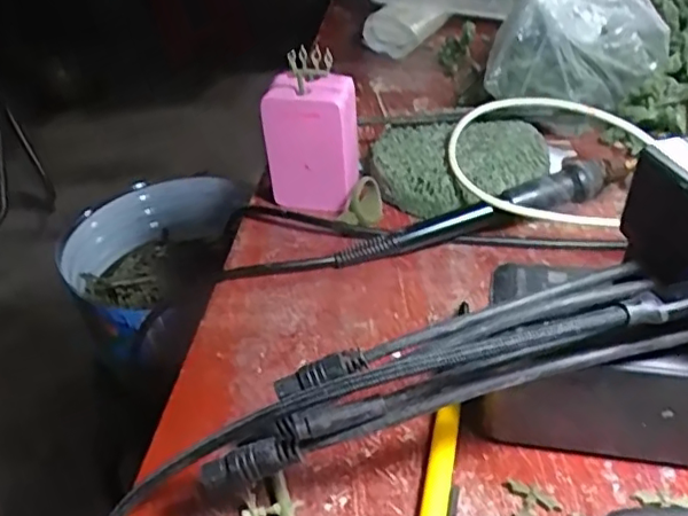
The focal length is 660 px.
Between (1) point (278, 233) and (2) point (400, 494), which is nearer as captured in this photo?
(2) point (400, 494)

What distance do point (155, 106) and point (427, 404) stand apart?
2246mm

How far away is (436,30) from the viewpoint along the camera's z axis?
620 mm

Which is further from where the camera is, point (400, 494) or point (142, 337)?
point (142, 337)

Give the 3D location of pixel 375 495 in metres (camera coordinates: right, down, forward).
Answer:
(0.011, 0.087, 0.240)

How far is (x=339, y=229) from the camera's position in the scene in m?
0.378

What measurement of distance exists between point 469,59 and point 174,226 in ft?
1.139

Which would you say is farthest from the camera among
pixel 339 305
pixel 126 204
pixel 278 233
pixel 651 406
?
pixel 126 204

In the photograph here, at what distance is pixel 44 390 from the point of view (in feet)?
4.319

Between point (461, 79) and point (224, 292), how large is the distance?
1.018 feet

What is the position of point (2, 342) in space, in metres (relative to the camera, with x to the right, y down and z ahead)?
(-0.871, 0.215, 1.683)

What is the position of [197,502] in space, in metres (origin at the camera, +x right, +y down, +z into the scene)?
(-0.053, 0.089, 0.241)

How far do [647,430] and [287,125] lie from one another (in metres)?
0.233

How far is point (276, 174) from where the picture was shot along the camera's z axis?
40.0cm

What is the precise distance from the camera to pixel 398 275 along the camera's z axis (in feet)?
1.120

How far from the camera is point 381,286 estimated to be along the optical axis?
339mm

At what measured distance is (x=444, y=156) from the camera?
389 mm

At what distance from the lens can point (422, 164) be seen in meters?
0.390

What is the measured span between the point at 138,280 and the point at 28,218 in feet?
5.088

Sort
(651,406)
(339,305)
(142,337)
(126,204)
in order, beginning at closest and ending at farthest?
1. (651,406)
2. (339,305)
3. (142,337)
4. (126,204)

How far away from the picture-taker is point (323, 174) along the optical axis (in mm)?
393

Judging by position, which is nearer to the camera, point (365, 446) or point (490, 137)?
point (365, 446)

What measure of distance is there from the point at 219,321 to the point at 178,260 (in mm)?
364
